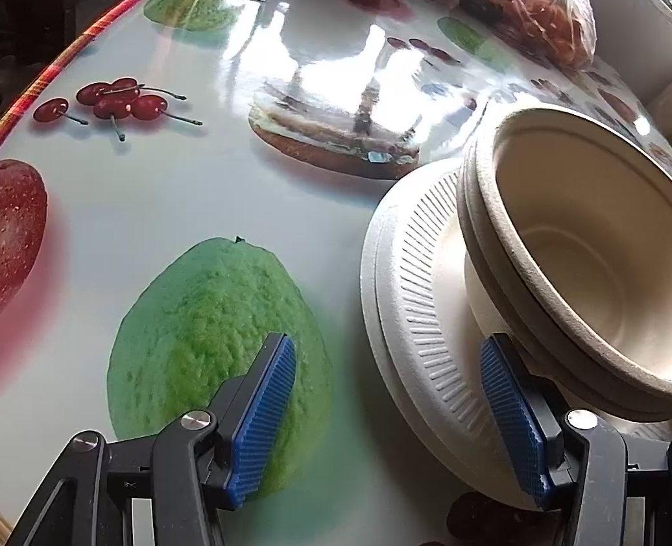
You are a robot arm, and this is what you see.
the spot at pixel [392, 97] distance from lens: 9.1 in
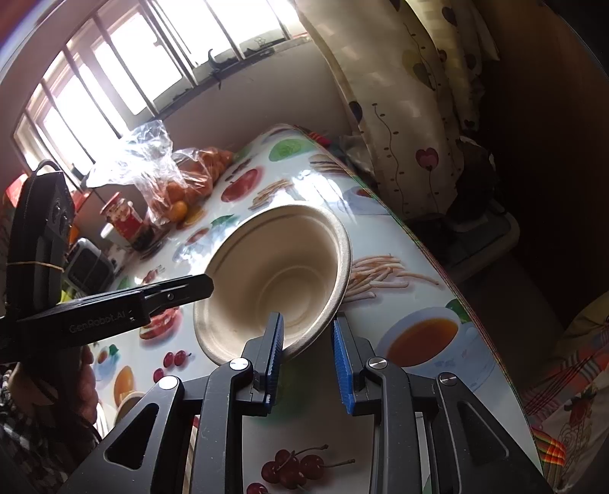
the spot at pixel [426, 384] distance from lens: 2.7 in
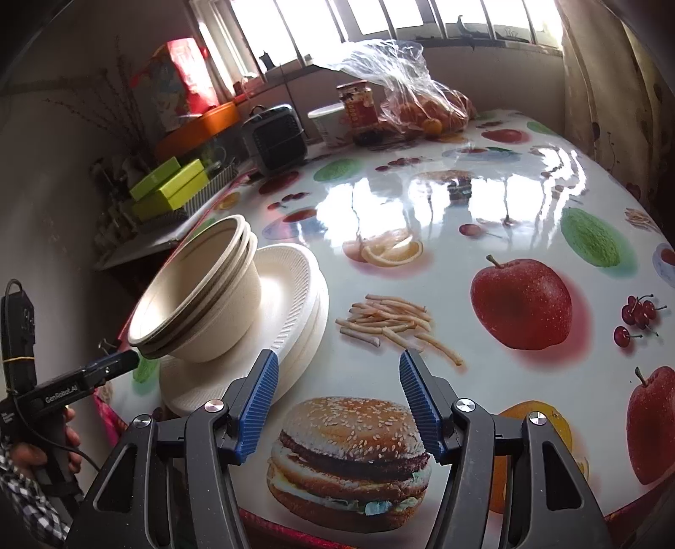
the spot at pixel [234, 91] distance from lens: 25.9 in
